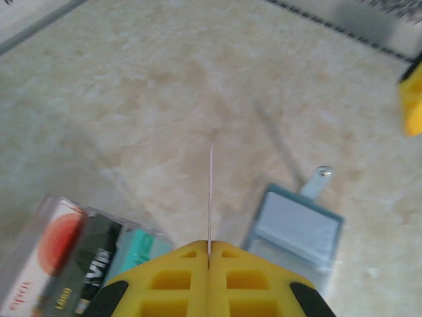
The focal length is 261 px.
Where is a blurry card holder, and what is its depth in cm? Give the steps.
Pixel: (293, 228)
Opposite edges: (260, 201), (340, 236)
Size in the image = sqrt((340 - 260)^2 + (236 - 201)^2) = 87 px
Actual size: about 10.7 cm
Distance from the camera = focal length * actual size / size in the image = 261 * 10.7 / 87 = 32.1 cm
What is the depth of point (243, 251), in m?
0.08
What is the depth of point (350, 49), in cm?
52.8
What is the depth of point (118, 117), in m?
0.37
